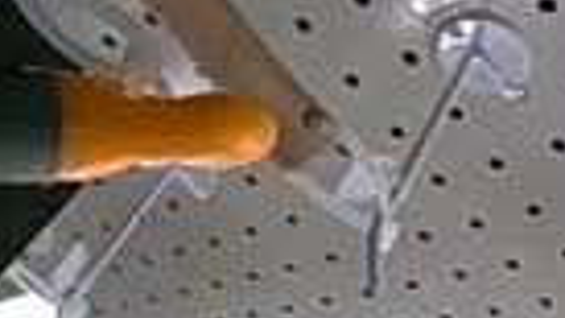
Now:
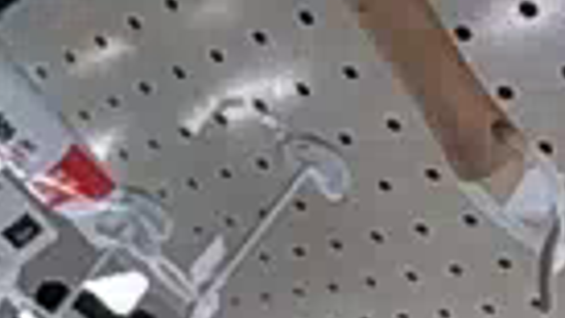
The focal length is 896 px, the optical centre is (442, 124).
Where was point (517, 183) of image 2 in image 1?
[348, 169]
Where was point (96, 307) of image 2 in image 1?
out of view
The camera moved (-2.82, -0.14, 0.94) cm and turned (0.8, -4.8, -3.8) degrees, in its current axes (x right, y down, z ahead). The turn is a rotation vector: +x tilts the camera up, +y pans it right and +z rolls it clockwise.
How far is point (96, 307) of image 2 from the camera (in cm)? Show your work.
In image 1: out of view, so can't triangulate
Depth: about 46.2 cm
